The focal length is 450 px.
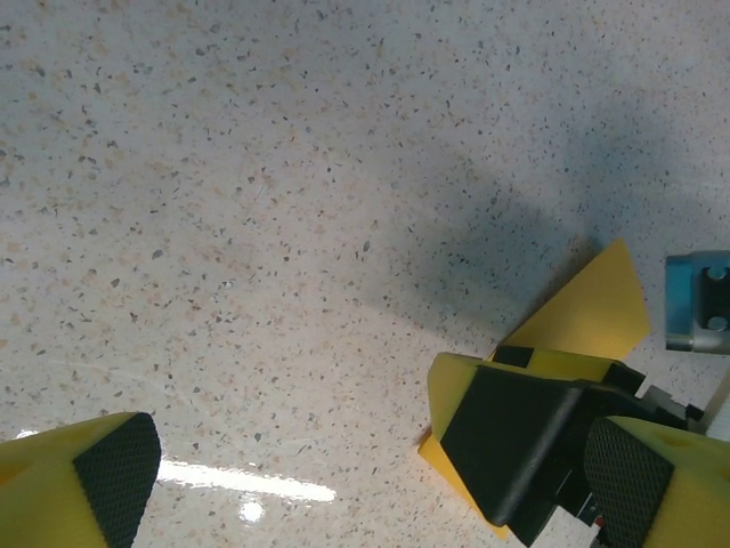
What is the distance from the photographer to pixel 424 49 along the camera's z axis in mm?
220

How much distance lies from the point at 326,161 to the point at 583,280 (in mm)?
199

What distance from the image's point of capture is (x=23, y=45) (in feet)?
0.491

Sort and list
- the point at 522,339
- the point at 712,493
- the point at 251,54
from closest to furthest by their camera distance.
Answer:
the point at 712,493, the point at 251,54, the point at 522,339

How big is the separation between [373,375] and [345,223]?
82 mm

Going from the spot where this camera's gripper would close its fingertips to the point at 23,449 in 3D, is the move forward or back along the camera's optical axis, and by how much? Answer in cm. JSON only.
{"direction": "back", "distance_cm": 2.0}

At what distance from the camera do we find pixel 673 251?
348 mm

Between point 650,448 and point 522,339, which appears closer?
point 650,448

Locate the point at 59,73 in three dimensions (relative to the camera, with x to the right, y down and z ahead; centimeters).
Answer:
(-10.8, -7.0, 15.5)

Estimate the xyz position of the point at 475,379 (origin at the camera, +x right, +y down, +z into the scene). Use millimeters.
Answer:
(43, 41, 173)

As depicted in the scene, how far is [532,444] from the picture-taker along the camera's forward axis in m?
0.154

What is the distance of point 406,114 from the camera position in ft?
0.725

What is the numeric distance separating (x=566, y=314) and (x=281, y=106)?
0.225 meters

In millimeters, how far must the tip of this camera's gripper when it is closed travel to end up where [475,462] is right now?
91

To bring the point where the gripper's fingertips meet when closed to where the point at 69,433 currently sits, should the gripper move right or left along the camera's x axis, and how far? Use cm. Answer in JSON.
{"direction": "left", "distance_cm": 5.5}

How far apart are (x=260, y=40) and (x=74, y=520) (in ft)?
0.584

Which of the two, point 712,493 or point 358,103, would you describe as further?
point 358,103

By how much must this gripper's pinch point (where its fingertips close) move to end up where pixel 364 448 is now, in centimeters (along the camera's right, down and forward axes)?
(-0.2, 6.0, 14.6)

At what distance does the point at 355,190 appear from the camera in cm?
21.4

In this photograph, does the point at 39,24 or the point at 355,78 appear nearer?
the point at 39,24

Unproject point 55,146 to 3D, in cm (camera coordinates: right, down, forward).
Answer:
(-11.1, -4.5, 15.8)

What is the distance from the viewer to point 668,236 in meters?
0.343

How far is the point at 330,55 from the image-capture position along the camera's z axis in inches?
7.82

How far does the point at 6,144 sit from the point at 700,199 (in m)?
0.446

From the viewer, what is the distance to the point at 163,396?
188mm

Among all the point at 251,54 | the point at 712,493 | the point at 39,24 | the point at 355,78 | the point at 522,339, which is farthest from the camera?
the point at 522,339

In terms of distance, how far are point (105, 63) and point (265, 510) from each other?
207 millimetres
